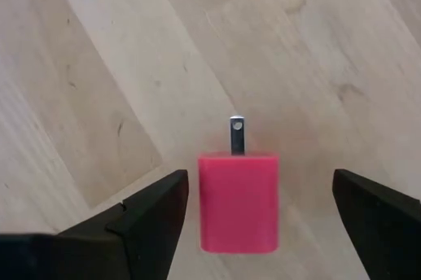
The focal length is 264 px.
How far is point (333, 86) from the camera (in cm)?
13.4
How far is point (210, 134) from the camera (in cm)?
13.9
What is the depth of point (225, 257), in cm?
13.8
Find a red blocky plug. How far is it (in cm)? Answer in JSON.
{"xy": [239, 202], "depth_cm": 10.1}
